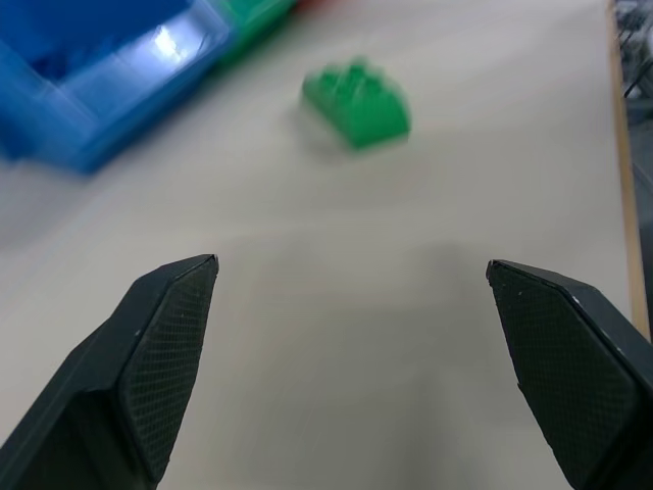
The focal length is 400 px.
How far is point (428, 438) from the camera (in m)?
0.092
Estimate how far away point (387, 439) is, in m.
0.095
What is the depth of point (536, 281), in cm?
8.0
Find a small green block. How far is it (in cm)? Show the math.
Location: (361, 102)
Edges: (336, 126), (385, 78)
Size in pixels = √((385 - 336)² + (126 - 78)²) = 69 px
Physical size ≈ 3.5 cm
Distance from the camera = focal length × physical size / size in pixels = 400 × 3.5 / 69 = 20.3 cm
